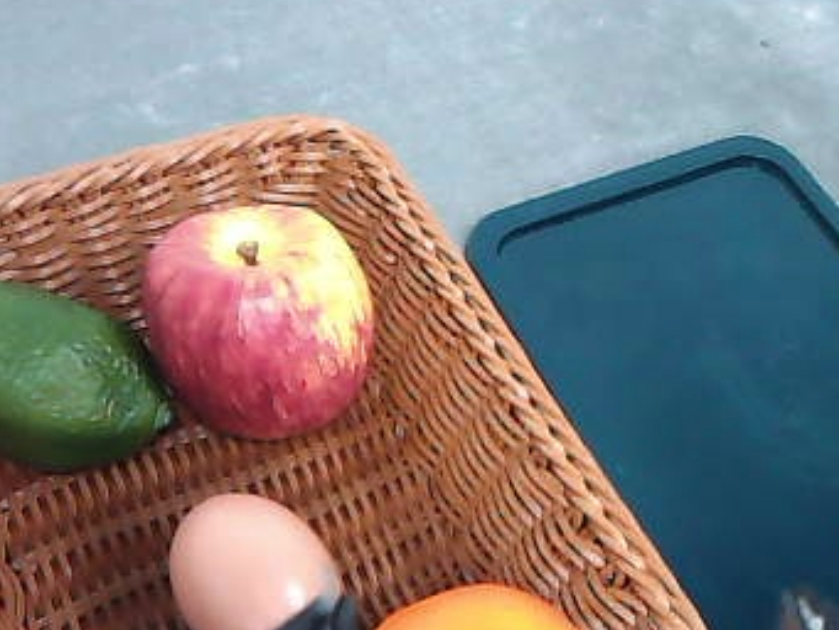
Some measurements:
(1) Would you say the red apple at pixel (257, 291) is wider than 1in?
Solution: yes
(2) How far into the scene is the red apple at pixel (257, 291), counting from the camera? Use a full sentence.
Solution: The distance between the camera and the red apple at pixel (257, 291) comes out to 13.3in.
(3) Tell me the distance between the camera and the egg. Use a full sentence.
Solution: The distance between the camera and the egg comes out to 12.5in.
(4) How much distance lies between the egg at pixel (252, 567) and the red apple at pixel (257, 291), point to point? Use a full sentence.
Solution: Measured point to point, the egg at pixel (252, 567) and the red apple at pixel (257, 291) are 3.2in apart.
